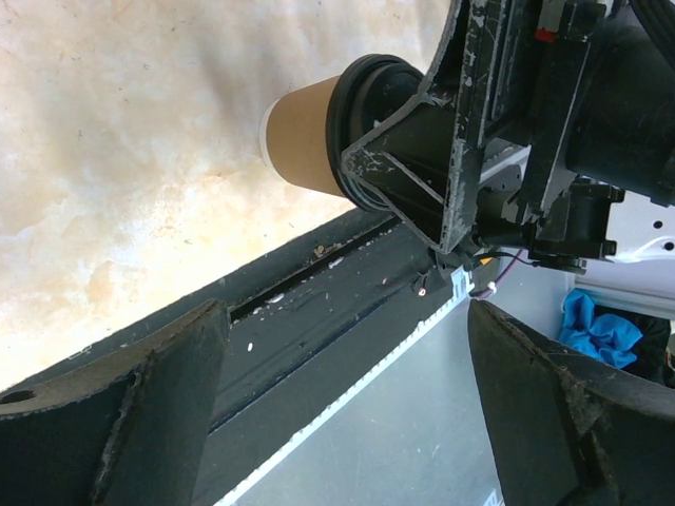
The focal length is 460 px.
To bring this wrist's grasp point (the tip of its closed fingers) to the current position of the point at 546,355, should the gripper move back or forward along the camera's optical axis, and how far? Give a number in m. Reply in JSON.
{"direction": "back", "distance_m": 0.053}

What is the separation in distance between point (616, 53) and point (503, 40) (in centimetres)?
4.7

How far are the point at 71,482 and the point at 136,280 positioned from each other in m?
0.217

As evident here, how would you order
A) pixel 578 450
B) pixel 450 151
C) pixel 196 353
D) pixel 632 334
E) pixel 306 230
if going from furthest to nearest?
pixel 632 334
pixel 306 230
pixel 450 151
pixel 196 353
pixel 578 450

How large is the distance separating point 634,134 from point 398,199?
9.7 cm

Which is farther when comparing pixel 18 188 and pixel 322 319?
pixel 322 319

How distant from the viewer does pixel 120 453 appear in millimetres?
80

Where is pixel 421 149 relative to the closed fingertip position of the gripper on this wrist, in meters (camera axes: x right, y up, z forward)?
(0.033, 0.064, 0.044)

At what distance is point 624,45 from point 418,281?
31.7 cm

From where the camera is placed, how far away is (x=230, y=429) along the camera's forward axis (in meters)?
0.321

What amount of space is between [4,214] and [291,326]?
19.8 cm

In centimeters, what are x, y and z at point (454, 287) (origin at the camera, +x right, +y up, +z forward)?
(13.0, -3.8, 50.6)

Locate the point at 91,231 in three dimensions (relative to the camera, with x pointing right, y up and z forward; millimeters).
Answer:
(-132, 12, 246)

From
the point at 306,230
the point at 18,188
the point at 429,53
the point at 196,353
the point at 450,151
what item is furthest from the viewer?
the point at 429,53

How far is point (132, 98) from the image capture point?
0.251 m

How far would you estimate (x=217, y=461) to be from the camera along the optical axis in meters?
0.317

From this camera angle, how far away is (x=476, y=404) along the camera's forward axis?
582 mm

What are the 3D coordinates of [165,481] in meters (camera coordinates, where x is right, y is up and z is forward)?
(-0.038, -0.050, 0.100)

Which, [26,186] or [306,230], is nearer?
[26,186]

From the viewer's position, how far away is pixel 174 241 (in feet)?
0.919

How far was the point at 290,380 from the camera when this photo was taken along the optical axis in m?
0.355

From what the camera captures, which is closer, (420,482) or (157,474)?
(157,474)

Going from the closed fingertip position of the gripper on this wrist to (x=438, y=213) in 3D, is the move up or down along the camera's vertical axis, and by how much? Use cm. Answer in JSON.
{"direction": "up", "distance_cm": 3.7}

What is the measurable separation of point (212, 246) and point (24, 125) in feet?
0.390

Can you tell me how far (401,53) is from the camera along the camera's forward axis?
1.309 feet

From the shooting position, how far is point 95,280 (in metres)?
0.252

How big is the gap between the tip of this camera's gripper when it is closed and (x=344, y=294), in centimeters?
24.1
